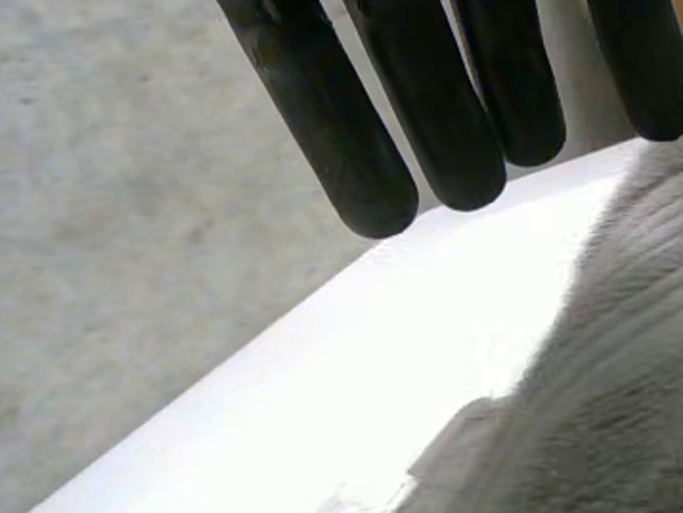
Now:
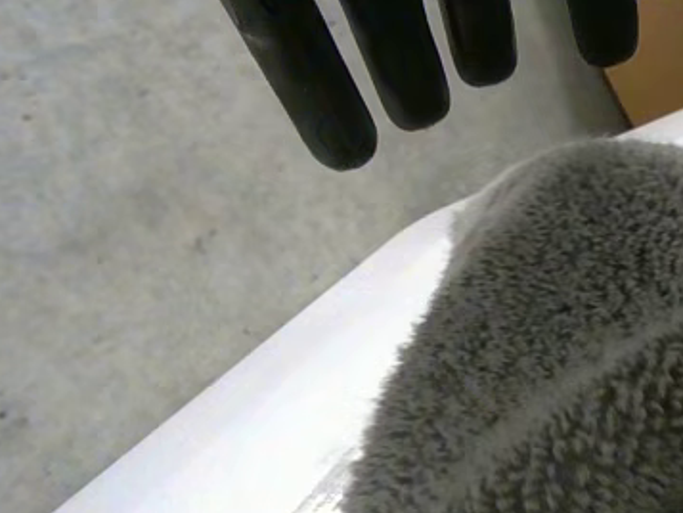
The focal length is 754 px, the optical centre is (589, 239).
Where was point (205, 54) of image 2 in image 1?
[209, 40]
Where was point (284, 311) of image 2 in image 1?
[280, 303]
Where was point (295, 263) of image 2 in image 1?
[293, 255]
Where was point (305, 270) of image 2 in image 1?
[302, 263]
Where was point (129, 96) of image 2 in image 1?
[130, 82]
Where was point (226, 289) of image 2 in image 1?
[223, 281]
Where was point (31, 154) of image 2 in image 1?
[29, 139]
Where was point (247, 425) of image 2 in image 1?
[239, 429]
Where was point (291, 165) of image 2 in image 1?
[293, 156]
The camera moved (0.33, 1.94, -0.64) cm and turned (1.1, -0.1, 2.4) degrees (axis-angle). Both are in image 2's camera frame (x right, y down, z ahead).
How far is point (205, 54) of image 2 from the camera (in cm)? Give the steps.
Same point in image 1: (209, 40)
Lens distortion: small
Without the rotation = (209, 40) rotated by (-1.1, 0.1, -2.4) degrees = (205, 72)
Disparity in y = 72 − 54 = 18 px
Pixels from centre = 72 − 239 = -167 px
Depth = (focal length × move down − pixels from centre × move ahead) ÷ disparity = (754 × 1.94 − (-167) × (-0.64)) ÷ 18 = (1462.76 − 106.88) ÷ 18 = 1355.88 ÷ 18 = 75.3 cm
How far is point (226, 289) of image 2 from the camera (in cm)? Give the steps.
Same point in image 1: (223, 281)
Lens distortion: small
Without the rotation = (223, 281) rotated by (-1.1, 0.1, -2.4) degrees = (226, 311)
Disparity in y = 311 − 289 = 22 px
Pixels from centre = 311 − 239 = 72 px
Depth = (focal length × move down − pixels from centre × move ahead) ÷ disparity = (754 × 1.94 − 72 × (-0.64)) ÷ 22 = (1462.76 − (-46.08)) ÷ 22 = 1508.84 ÷ 22 = 68.6 cm
